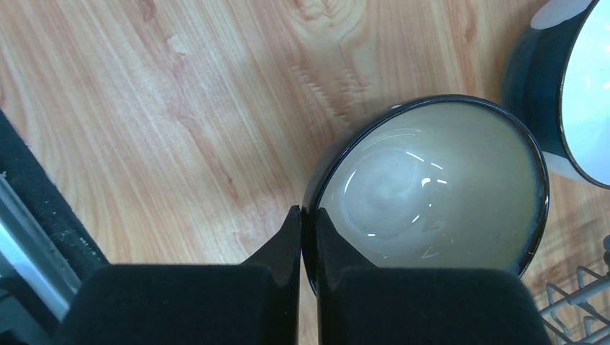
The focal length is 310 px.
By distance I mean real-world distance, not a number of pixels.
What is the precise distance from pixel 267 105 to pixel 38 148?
12.2 centimetres

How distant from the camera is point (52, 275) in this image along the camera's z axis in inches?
7.17

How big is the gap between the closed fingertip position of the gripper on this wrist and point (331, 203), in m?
0.018

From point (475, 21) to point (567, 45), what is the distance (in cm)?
6.4

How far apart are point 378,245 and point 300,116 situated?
87 mm

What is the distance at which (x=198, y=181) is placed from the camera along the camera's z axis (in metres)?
0.180

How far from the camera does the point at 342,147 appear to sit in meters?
0.124

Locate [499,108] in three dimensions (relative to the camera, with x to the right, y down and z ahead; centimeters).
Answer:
(8.3, -3.0, 13.5)

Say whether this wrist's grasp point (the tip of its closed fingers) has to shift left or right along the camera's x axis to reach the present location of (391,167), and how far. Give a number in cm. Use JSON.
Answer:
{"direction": "right", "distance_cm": 4.5}

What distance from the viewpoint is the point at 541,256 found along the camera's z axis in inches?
9.68

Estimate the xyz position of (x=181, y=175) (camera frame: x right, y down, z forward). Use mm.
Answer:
(-74, 0, 178)

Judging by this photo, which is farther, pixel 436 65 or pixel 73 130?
pixel 436 65

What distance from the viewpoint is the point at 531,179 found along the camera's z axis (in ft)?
0.500

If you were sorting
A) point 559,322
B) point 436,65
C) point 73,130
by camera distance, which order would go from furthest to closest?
point 559,322 → point 436,65 → point 73,130

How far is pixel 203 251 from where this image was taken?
0.627ft

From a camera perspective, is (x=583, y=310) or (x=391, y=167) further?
(x=583, y=310)

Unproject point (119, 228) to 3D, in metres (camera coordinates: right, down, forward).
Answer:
(-0.111, 0.030, 0.178)

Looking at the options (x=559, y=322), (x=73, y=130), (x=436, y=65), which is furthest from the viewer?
(x=559, y=322)

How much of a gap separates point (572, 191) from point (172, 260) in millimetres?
293

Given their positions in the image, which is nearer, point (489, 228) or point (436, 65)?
point (489, 228)

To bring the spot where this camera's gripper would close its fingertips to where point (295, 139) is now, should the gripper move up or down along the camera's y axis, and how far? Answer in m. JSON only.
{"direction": "up", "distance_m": 0.040}

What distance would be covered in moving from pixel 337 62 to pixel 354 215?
0.290 ft

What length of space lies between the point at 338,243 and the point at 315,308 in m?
0.050

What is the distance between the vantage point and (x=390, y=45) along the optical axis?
0.183 m

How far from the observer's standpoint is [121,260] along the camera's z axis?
7.21 inches

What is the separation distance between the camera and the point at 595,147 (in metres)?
0.199

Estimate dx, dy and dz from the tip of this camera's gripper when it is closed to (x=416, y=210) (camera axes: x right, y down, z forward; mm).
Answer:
(62, 2, 29)
